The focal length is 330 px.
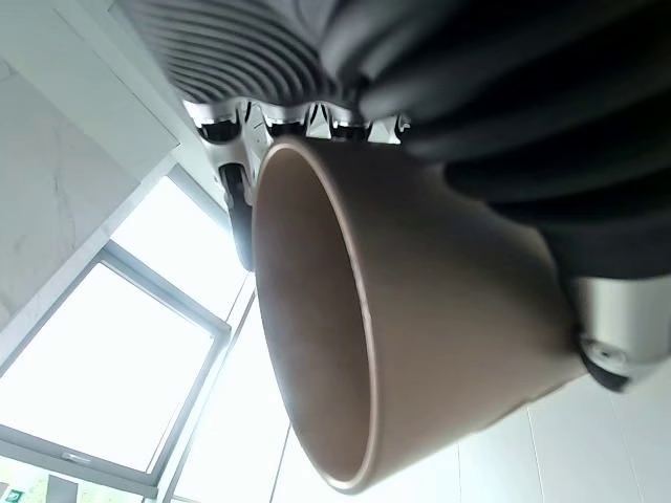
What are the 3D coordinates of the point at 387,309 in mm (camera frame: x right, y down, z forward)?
(9, 8, 64)

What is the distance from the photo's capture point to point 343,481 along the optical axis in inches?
3.77

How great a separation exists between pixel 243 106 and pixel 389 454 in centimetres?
11.0

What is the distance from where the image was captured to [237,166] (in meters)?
0.13

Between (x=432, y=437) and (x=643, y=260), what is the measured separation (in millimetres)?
54

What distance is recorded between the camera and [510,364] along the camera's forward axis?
0.246 ft

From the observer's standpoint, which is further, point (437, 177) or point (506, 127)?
point (437, 177)

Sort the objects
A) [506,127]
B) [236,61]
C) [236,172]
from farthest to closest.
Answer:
1. [236,172]
2. [236,61]
3. [506,127]

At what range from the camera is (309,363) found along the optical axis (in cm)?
14.2

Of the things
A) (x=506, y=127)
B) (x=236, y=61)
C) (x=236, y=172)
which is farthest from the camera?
(x=236, y=172)

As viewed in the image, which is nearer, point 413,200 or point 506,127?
point 506,127

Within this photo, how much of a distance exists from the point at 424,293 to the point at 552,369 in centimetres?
4.3

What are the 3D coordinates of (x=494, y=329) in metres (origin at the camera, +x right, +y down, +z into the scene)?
(0.034, 0.013, 0.072)

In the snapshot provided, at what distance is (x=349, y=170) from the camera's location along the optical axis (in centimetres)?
7.6

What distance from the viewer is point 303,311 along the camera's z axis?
0.15m

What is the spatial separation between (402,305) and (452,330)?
13 mm

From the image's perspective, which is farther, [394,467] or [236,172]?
[236,172]

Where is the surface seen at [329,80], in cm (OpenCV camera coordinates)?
(-0.3, -4.3, 7.5)

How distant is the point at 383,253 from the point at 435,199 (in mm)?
21

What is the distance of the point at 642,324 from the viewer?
0.07 metres

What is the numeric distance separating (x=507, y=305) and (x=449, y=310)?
1.6 centimetres

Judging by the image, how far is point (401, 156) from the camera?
8.4cm

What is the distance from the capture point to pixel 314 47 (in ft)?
0.21
